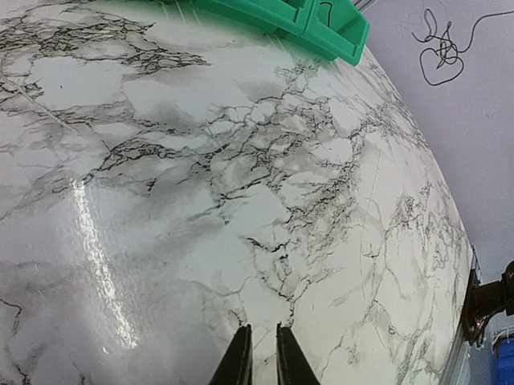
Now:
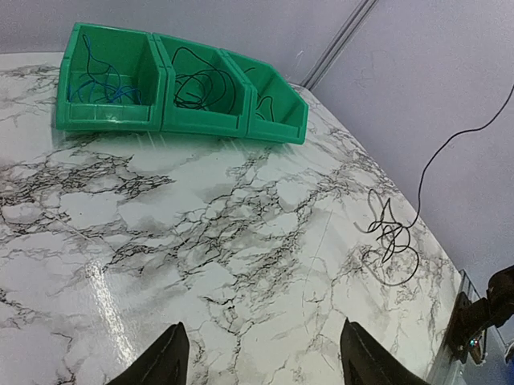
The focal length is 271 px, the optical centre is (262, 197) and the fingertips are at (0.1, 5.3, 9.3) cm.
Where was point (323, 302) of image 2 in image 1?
[378, 258]
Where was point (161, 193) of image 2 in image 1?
[190, 75]
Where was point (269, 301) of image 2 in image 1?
[327, 250]
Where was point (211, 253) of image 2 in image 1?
[259, 171]
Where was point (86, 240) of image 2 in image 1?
[62, 127]
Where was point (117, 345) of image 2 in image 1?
[103, 321]
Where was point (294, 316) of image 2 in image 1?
[352, 274]
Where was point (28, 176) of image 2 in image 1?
out of view
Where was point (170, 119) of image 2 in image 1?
out of view
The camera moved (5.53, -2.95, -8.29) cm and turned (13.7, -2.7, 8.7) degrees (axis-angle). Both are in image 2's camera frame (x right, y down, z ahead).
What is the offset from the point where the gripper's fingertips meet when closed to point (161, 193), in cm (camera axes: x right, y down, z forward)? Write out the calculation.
In image 1: (190, 75)
Lens distortion: too large to triangulate
Depth ≈ 26.8 cm
Right of the camera ≈ -10.5 cm
Down from the camera ≈ -0.4 cm
Offset = (right, down, depth) − fingertips = (-10.5, -0.4, 26.8) − (0.1, 5.3, 9.3) = (-10.6, -5.7, 17.5) cm
Between the fingers? no
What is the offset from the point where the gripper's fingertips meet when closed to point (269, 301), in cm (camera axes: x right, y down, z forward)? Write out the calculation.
In image 1: (327, 250)
Lens distortion: small
Without the rotation = (327, 250) rotated by (-13.7, 2.7, -8.7) degrees = (359, 310)
Shift in x = 359 − 269 = 90 px
Pixels from centre = 359 − 262 = 97 px
Depth = (focal length × move right − pixels from centre × move ahead) ÷ shift = (271 × 5.53 − 97 × (-8.29)) ÷ 90 = (1498.63 − (-804.13)) ÷ 90 = 2302.76 ÷ 90 = 25.6 cm
Right of the camera ≈ 0.7 cm
Down from the camera ≈ 10.2 cm
Offset = (right, down, depth) − fingertips = (0.7, 10.2, 25.6) − (0.1, 5.3, 9.3) = (0.6, 4.9, 16.3) cm
Between the fingers? no
